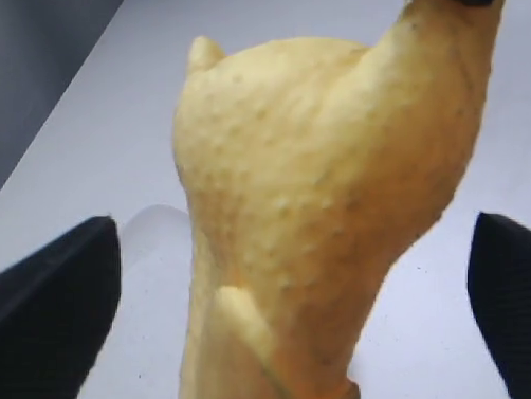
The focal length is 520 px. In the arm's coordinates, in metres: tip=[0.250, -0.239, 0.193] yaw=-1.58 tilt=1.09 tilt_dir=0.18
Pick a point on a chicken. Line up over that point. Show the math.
Chicken: at (314, 222)
Where the gripper would land: (297, 272)
Gap right in the image: about 0.014 m
Gap up in the image: about -0.008 m (as if seen from straight overhead; perspective puts the point's pixel above the landing spot)
Image right, in the arm's axes = (cos(yaw), sin(yaw)) = (cos(-1.58), sin(-1.58)) = (-0.009, -1.000)
Image up, in the arm's axes = (-sin(yaw), cos(yaw)) = (1.000, -0.009)
Move = gap right * image right + gap up * image up = 0.014 * (-0.009, -1.000) + (-0.008) * (1.000, -0.009) = (-0.008, -0.014) m
Target = tip + move = (0.250, -0.239) + (-0.008, -0.014) = (0.242, -0.253) m
Distance to move = sqrt((-0.008)^2 + (-0.014)^2) = 0.016 m
Lined up to begin with (within 0.02 m)? 0.016 < 0.02, so yes
